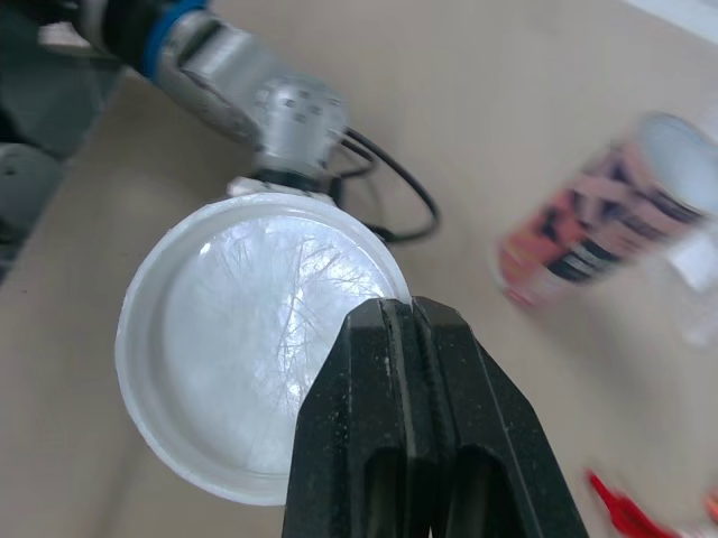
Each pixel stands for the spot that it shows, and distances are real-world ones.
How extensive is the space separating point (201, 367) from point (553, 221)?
9.59 inches

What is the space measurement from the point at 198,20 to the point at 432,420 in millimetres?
284

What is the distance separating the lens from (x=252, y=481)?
9.9 centimetres

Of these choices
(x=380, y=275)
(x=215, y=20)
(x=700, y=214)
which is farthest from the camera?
(x=215, y=20)

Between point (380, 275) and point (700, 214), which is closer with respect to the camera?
point (380, 275)

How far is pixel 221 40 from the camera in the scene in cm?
26.2

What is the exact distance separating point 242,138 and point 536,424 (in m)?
0.27

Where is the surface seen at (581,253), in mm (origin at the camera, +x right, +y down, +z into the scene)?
(133, -10, 263)

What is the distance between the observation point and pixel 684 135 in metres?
0.23

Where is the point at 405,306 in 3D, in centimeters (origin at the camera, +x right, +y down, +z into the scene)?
(0.8, 0.7, 8.2)

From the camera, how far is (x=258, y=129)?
10.39 inches

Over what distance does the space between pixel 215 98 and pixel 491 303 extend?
0.23 metres

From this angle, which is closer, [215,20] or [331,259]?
[331,259]

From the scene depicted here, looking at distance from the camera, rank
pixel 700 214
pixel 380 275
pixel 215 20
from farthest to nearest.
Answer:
pixel 215 20, pixel 700 214, pixel 380 275

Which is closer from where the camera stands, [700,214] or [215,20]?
[700,214]

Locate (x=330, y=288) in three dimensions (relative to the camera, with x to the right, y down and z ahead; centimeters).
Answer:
(-0.8, 0.5, 10.9)

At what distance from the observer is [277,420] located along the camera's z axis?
0.343 feet

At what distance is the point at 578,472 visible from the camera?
0.29 m

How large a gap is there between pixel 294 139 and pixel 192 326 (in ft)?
0.58

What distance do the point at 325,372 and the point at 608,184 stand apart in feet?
0.76

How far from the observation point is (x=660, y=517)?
0.944 feet

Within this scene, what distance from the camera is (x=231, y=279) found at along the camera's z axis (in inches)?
4.33

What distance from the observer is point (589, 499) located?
0.28 meters
